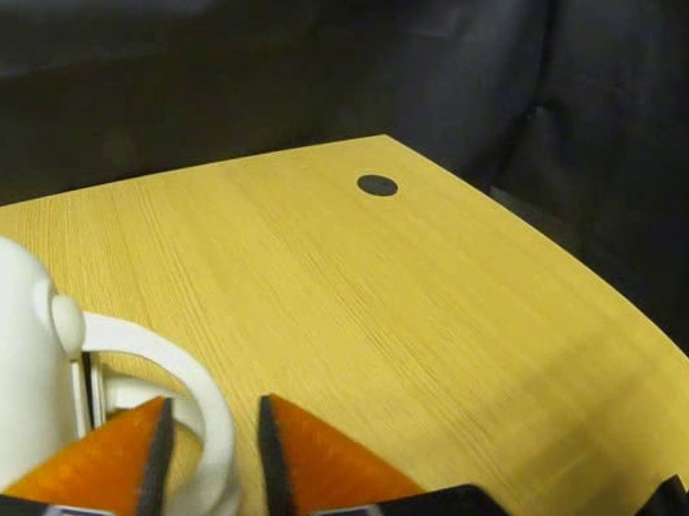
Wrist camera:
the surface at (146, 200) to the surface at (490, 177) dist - 69.0cm
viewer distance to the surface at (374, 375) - 32.5cm
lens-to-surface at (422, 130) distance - 70.5cm
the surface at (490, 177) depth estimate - 84.9cm
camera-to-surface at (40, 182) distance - 39.4cm
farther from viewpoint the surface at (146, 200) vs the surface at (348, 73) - The surface at (348, 73)
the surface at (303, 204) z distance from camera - 50.1cm
